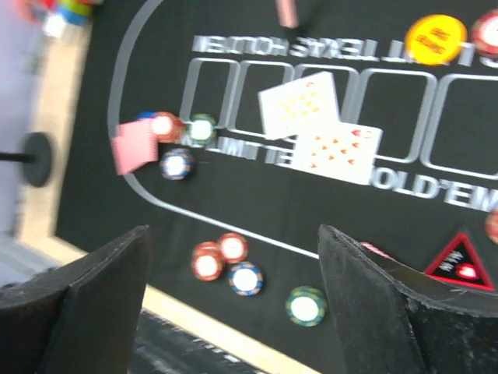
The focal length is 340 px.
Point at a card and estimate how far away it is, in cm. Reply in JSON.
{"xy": [297, 103], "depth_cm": 40.8}
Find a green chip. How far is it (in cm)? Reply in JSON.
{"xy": [306, 301], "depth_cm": 38.5}
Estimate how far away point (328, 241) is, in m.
0.14
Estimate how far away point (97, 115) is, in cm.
58.1
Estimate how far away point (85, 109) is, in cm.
59.8
